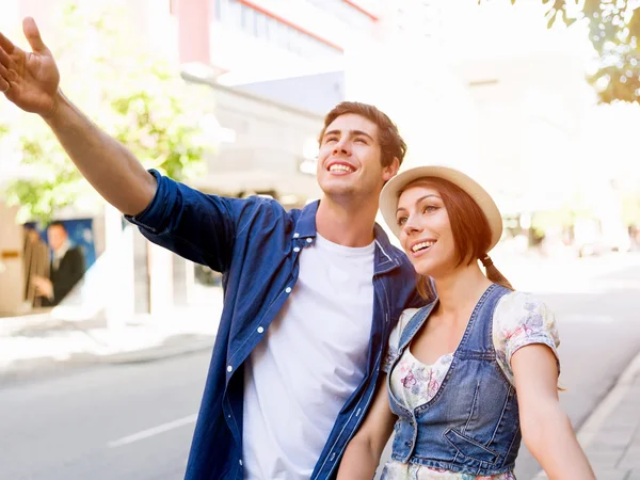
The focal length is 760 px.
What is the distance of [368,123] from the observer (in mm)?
2400

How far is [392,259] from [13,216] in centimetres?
1959

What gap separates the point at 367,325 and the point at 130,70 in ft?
47.0

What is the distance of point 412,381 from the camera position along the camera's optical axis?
1.93m

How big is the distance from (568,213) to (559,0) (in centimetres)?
6380

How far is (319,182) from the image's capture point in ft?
7.68

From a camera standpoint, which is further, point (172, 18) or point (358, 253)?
point (172, 18)

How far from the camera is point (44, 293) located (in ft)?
68.8

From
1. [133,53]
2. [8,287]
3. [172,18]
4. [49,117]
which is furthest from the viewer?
[172,18]

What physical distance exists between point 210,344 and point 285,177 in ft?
37.4

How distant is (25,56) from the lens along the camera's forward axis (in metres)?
1.76

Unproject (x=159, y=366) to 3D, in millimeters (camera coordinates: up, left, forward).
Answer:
(-2009, 2552, 12141)

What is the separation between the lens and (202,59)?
28.9 meters

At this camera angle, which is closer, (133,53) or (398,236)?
(398,236)

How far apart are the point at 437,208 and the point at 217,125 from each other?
2036cm

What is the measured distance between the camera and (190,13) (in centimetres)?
2814

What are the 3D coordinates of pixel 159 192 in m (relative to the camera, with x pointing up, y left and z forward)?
(0.12, 0.42, 2.01)

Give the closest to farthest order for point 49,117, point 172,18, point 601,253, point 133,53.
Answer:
point 49,117 → point 133,53 → point 172,18 → point 601,253

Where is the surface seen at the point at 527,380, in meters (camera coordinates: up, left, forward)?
(-0.31, -0.45, 1.67)

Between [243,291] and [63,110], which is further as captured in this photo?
[243,291]

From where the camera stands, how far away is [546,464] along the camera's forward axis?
1.59 m

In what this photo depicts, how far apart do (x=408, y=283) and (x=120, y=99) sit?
13898 mm

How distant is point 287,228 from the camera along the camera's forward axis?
2336 mm
